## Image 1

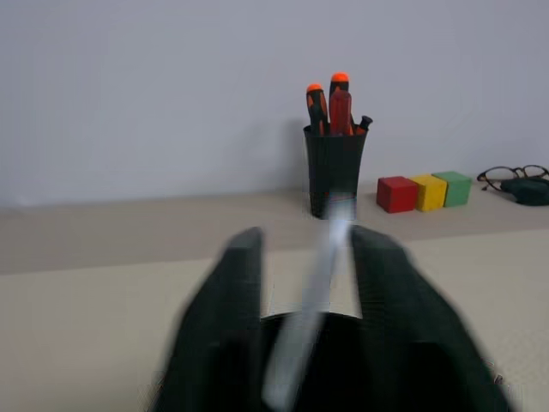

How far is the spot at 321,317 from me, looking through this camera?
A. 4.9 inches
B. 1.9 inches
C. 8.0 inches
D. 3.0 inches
A
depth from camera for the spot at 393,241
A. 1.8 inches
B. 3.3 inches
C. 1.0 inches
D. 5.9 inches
B
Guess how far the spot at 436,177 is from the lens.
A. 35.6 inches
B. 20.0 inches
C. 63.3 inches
B
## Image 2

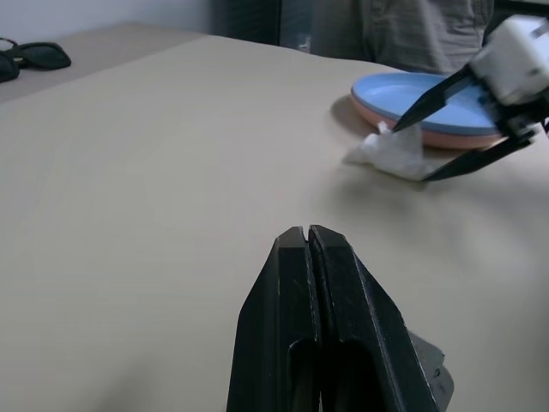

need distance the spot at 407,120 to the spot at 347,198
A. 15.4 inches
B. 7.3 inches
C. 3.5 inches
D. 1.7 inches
C
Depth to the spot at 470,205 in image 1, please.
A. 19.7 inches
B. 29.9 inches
A
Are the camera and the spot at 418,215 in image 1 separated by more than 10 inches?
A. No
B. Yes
B
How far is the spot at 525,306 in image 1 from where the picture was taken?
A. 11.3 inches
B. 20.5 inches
A
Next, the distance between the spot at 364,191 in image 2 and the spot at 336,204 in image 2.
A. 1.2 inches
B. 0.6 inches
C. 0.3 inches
A
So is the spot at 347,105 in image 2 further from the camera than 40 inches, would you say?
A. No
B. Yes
A
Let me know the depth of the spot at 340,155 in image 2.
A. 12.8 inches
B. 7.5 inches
A
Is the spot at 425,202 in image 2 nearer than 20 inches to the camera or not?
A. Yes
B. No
A
